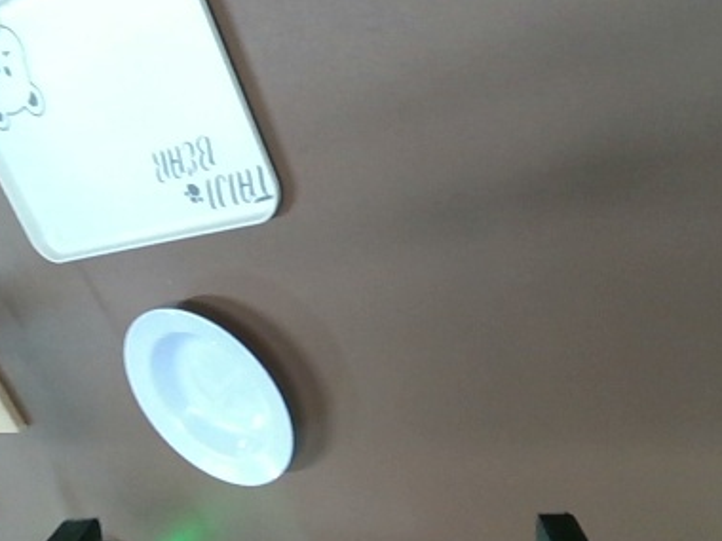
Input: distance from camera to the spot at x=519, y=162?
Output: Looks like 50.8 centimetres.
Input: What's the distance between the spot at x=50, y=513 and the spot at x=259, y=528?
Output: 49.5 centimetres
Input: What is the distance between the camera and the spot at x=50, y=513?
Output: Somewhere near 120.0 centimetres.
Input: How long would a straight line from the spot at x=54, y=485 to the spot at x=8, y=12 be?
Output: Roughly 74.2 centimetres.
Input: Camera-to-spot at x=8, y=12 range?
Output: It's about 69.8 centimetres away.
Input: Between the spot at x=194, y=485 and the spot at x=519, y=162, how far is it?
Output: approx 63.0 centimetres
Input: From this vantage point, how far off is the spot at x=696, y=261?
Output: The spot at x=696, y=261 sits about 47.6 centimetres away.
